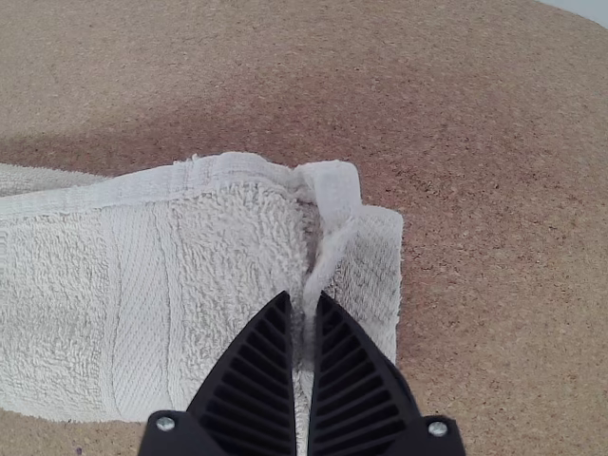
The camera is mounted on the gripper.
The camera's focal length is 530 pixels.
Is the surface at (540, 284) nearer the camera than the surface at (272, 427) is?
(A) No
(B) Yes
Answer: A
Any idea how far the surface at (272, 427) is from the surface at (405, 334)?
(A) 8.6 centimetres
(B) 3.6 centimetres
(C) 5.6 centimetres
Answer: A
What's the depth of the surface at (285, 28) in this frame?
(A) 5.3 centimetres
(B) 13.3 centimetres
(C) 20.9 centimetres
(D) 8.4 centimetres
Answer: C
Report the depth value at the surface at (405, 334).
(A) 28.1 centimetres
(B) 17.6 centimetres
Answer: B
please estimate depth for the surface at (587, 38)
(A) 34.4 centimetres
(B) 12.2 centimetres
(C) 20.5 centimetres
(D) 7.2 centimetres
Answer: C
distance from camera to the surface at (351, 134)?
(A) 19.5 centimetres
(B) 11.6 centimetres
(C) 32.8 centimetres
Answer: A
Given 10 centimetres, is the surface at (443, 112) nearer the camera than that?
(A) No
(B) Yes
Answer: A
